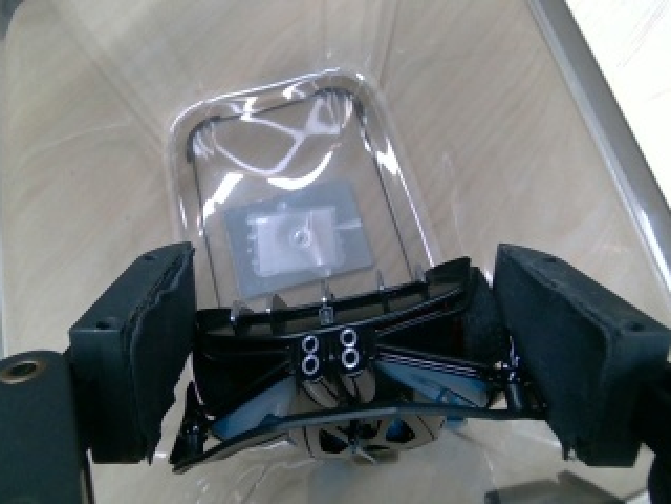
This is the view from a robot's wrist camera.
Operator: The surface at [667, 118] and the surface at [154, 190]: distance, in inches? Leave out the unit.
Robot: 11.4
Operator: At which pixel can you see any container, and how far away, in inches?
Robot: [300, 158], 10.2 in
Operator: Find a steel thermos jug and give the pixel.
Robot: steel thermos jug not found
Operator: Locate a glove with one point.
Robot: not found
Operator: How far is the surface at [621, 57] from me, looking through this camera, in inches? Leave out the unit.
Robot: 10.8
